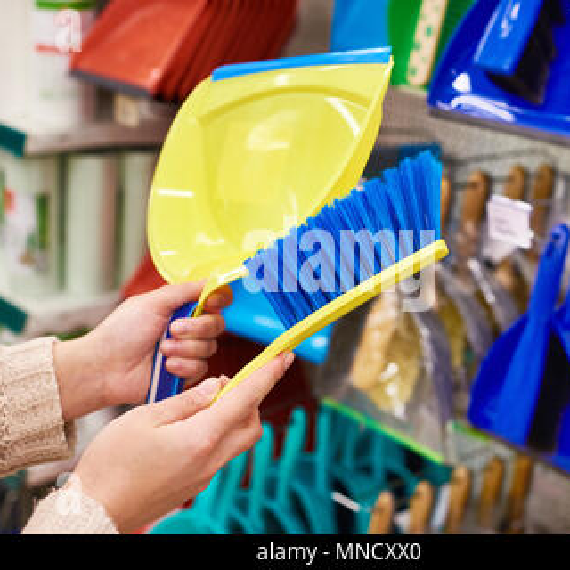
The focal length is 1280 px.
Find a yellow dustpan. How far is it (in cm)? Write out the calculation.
Location: (259, 162)
Edge pixels: (148, 398), (383, 48)
Size in pixels = √((383 - 148)² + (398 - 48)²) = 422 px
Actual size ≈ 32.8 cm
Depth = focal length · actual size / size in pixels = 1280 · 32.8 / 422 = 99.5 cm
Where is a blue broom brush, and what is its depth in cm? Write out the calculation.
Location: (348, 255)
Edge pixels: (159, 398), (440, 177)
Size in pixels = √((440 - 159)² + (398 - 177)²) = 357 px
Actual size ≈ 25.7 cm
Depth = focal length · actual size / size in pixels = 1280 · 25.7 / 357 = 92.1 cm
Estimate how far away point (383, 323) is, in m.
1.38
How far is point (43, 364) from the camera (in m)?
1.04
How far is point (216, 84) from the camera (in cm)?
101.3
